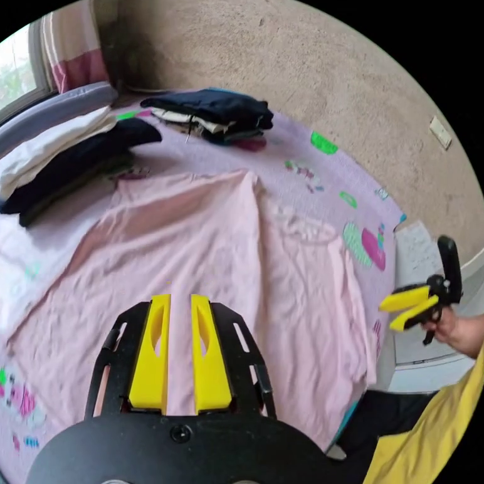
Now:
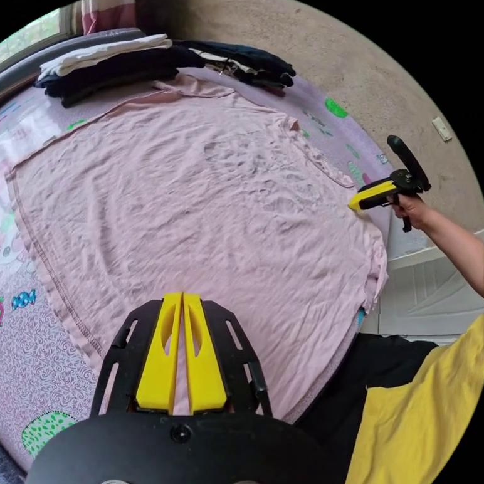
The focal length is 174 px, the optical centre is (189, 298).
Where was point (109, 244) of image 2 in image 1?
hidden
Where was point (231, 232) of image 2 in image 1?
hidden
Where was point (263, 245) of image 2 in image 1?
hidden
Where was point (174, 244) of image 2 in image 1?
hidden
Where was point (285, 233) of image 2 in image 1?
hidden
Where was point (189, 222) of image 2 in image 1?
hidden
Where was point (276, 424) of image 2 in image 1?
on the gripper
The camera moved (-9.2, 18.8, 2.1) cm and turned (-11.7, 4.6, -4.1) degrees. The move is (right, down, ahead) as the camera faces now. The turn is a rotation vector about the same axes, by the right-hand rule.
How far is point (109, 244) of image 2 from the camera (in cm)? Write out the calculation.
Same point in image 1: hidden, so can't triangulate
Depth: about 15.6 cm
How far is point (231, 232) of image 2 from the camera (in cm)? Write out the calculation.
Same point in image 1: hidden, so can't triangulate
Depth: about 17.4 cm
